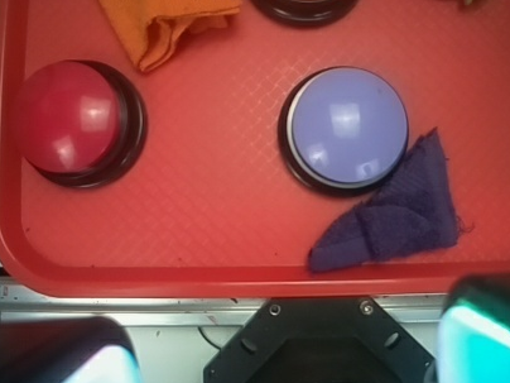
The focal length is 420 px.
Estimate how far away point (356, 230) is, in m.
0.278
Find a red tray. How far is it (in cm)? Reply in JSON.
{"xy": [224, 250], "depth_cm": 29.4}
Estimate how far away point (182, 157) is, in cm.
29.7
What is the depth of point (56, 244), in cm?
29.3
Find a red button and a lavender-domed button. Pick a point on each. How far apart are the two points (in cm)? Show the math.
Red button: pixel (77, 120), depth ≈ 26.4 cm
Lavender-domed button: pixel (349, 128), depth ≈ 26.8 cm
Gap across the image ≈ 17.5 cm
Depth gap = 26.8 - 26.4 = 0.4 cm
Straight-line distance = √(gap across the image² + depth gap²) = √(17.5² + 0.4²) = 17.5 cm
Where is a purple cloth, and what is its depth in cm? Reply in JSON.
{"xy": [397, 211], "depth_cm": 27.3}
